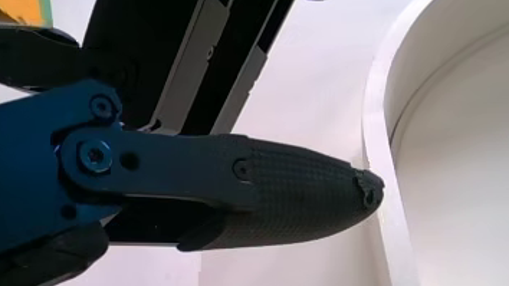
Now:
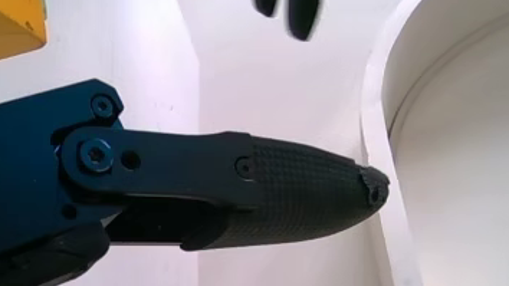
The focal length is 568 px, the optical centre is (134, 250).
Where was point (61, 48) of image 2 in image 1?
hidden
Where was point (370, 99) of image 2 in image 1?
[372, 109]
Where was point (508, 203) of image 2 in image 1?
out of view
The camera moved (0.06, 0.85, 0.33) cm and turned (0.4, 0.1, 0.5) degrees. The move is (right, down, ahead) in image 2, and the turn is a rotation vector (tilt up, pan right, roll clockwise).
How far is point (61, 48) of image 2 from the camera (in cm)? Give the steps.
Same point in image 1: hidden, so can't triangulate
Depth ≈ 37.9 cm
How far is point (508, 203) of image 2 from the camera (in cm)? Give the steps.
Same point in image 1: out of view, so can't triangulate
Depth ≈ 54.7 cm
